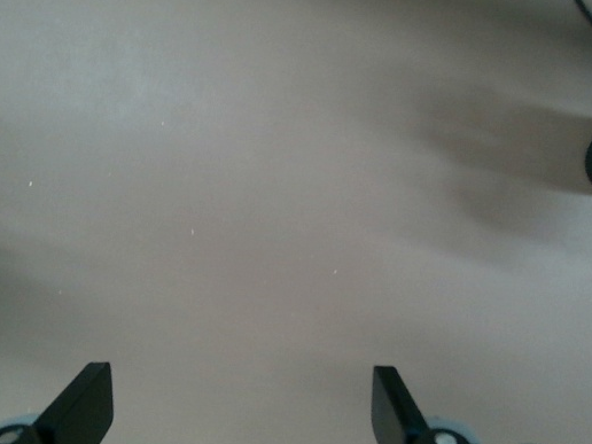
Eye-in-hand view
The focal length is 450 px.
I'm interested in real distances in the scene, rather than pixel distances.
The distance of the spot at pixel <539, 275> from the spot at pixel <7, 38> is about 0.752m.
In the depth comparison of the spot at pixel <92, 400> and the spot at pixel <1, 347>, the closer one is the spot at pixel <92, 400>.
From the look of it, the spot at pixel <246, 160> is 0.566m from the camera.
From the spot at pixel <246, 160> to the spot at pixel <1, 347> it is 0.418m.
Taking depth into account, the spot at pixel <92, 400> and the spot at pixel <18, 312> are 0.548m apart.
The spot at pixel <18, 312> has a depth from the camera of 0.579m.
